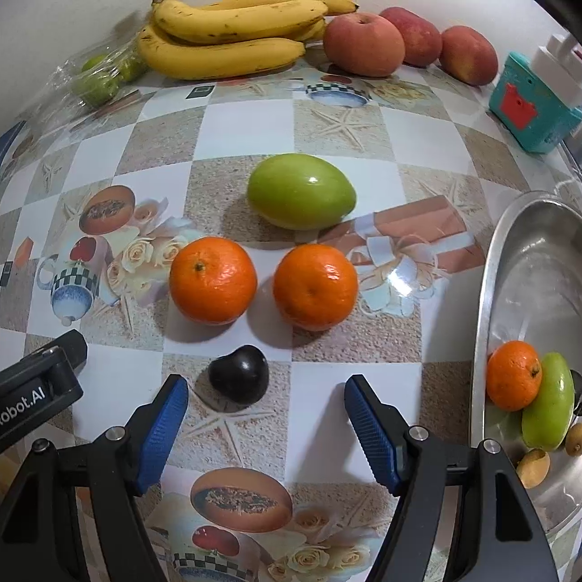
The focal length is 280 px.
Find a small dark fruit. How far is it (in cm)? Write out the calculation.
Location: (239, 374)
Edge pixels: (216, 390), (267, 364)
Size in pixels = √((267 − 216)² + (390 − 364)²) = 57 px
Physical size ≈ 2.4 cm
Depth = focal length × physical size / size in pixels = 280 × 2.4 / 57 = 11.8 cm
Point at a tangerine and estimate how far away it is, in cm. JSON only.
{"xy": [211, 280], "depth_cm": 10.7}
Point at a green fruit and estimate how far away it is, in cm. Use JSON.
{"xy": [296, 190], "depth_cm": 11.2}
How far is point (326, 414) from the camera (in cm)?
12.1
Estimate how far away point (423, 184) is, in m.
0.14
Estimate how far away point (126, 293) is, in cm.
14.7
